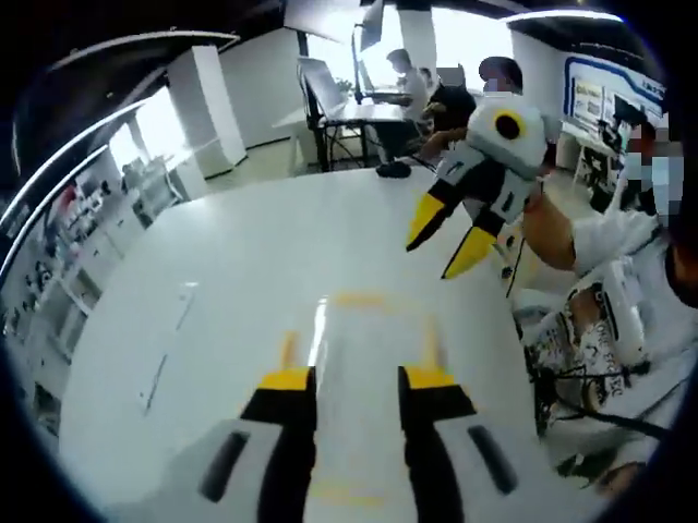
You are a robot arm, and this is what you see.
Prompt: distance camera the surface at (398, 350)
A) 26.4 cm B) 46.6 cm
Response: A) 26.4 cm

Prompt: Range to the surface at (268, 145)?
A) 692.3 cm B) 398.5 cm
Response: B) 398.5 cm

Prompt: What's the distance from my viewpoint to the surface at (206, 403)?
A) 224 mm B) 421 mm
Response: A) 224 mm

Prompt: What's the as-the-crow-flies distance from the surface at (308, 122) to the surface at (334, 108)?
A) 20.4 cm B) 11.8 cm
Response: B) 11.8 cm

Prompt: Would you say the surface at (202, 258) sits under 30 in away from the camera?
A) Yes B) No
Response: A) Yes

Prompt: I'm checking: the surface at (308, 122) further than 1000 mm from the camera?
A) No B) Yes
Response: A) No

